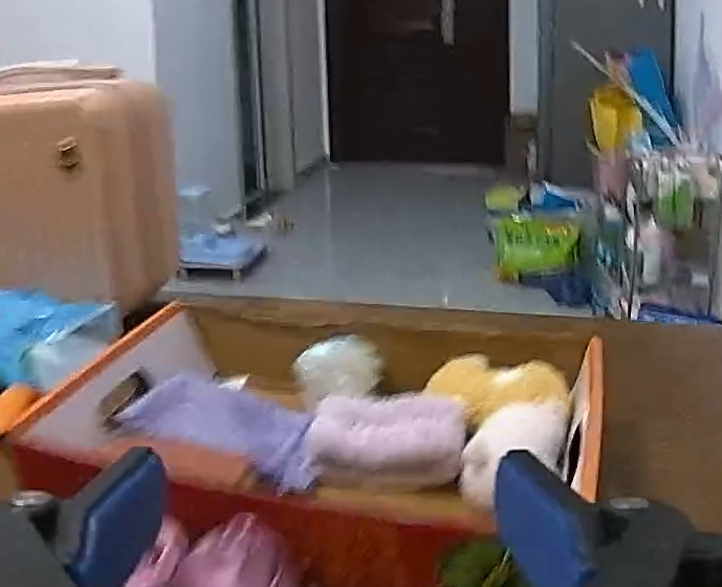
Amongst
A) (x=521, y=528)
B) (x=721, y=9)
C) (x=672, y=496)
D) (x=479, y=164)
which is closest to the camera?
(x=521, y=528)

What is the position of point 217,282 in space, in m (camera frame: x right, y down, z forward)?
(-0.560, -0.042, 3.017)

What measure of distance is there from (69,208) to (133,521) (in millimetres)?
610

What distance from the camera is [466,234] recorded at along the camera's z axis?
357.9cm

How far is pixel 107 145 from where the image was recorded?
2.157 feet

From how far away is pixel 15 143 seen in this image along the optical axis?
2.174 feet

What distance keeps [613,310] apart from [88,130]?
2055 millimetres

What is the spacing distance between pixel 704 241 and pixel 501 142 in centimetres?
283.2

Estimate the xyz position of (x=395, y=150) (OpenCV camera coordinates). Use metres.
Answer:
(0.222, -0.909, 4.915)

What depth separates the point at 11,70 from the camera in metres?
0.747

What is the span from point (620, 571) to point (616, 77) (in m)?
2.654

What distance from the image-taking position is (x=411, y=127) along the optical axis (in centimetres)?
483.0

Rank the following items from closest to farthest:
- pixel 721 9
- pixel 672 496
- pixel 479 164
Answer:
pixel 672 496 < pixel 721 9 < pixel 479 164

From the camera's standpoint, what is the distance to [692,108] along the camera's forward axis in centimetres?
242.0

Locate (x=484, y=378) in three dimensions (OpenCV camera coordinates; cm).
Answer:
(8.2, 5.7, 51.3)

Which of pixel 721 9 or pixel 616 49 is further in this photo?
pixel 616 49

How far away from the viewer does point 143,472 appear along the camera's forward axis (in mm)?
128

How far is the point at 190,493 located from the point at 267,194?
3.788 meters

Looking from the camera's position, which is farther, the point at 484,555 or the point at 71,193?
the point at 71,193

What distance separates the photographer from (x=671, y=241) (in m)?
2.055

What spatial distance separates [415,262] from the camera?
10.571 ft

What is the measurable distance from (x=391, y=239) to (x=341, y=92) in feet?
5.581

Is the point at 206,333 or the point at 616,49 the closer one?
the point at 206,333
